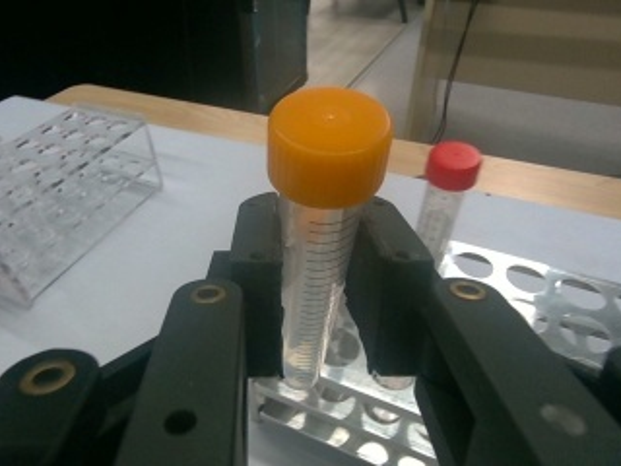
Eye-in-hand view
Query: How far away does the point at column 241, row 43 sit from the point where this was shot in centimeters? No need to be exact. Spell it out.
Result: One hundred forty-five centimetres
Query: What's the camera depth reading for the point at column 218, row 63 in centimeters? No need to be exact. Spell it out.
Result: One hundred forty-six centimetres
Query: Depth to the point at column 526, row 216, please. I need it in centimeters. No need to be exact. Spell it out.
Result: Thirty-six centimetres
Query: Give me the depth of the point at column 610, row 202. I need it in centimeters. No need to be exact. Spell it out.
Result: Forty-one centimetres
Query: Less than 500 centimetres between the lens and the point at column 361, row 61?
Result: Yep
